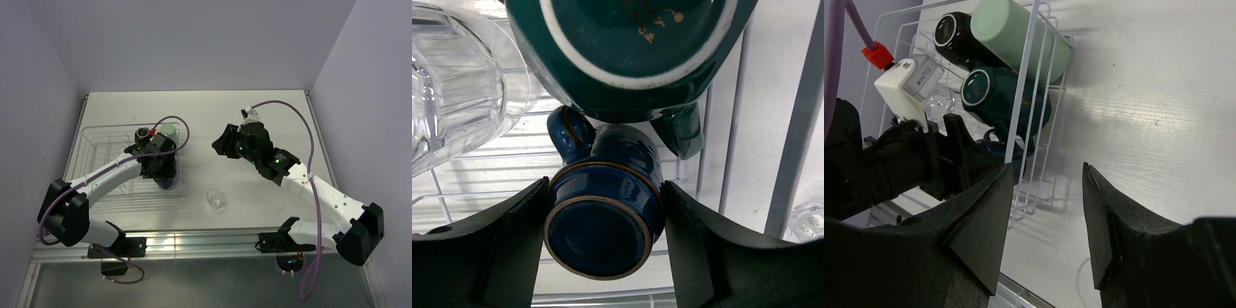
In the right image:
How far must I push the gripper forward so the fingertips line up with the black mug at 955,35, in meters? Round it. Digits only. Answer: 0.26
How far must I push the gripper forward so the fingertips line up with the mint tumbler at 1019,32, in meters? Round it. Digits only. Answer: 0.22
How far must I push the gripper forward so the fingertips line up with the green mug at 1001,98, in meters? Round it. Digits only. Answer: 0.17
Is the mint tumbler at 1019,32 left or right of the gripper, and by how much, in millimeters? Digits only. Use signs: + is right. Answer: -40
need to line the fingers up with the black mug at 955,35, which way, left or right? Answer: left
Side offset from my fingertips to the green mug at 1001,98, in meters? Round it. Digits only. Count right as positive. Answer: -0.06
